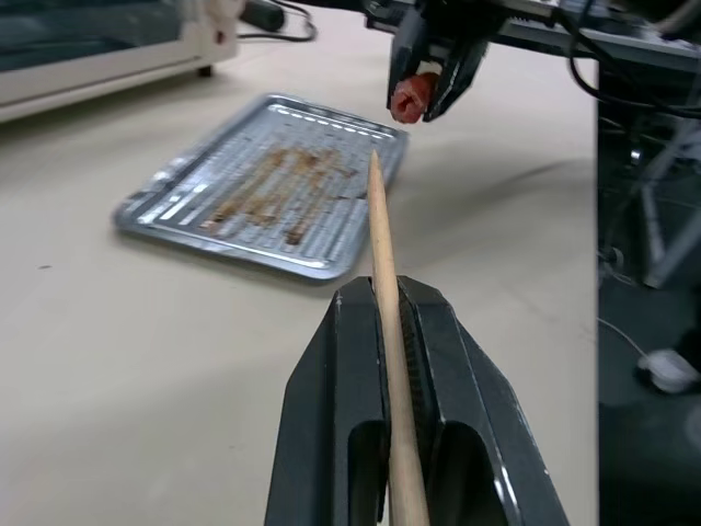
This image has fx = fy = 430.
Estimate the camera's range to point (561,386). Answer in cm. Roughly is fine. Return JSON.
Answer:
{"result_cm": 18}
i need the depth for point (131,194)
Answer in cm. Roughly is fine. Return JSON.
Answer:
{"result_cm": 27}
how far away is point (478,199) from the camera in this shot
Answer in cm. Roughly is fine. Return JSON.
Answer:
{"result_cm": 31}
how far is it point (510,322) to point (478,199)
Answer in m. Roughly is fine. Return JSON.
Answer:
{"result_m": 0.12}
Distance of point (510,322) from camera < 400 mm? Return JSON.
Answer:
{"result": true}
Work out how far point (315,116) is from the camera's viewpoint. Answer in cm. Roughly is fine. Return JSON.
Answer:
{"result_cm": 39}
